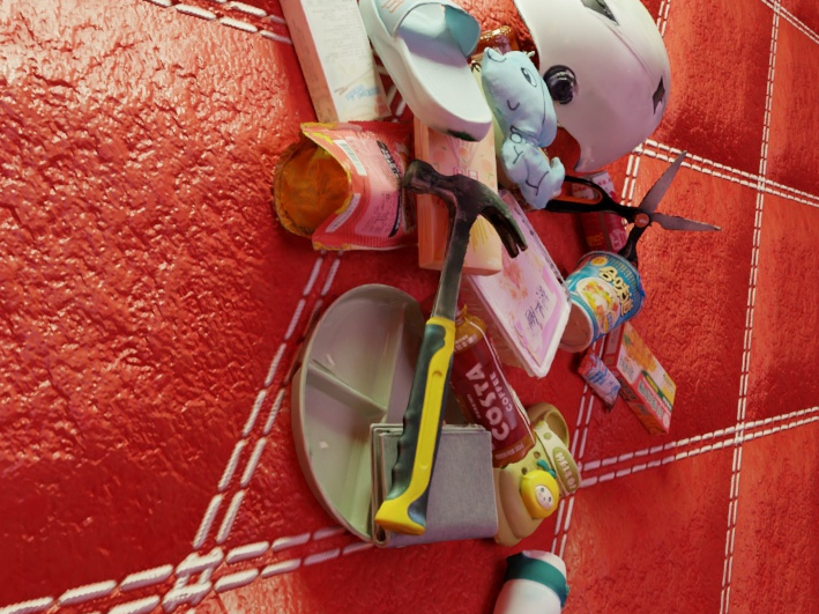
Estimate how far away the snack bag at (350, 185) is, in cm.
96.7
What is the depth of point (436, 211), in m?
1.007
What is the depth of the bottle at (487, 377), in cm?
99.8
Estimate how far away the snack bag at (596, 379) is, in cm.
130.1
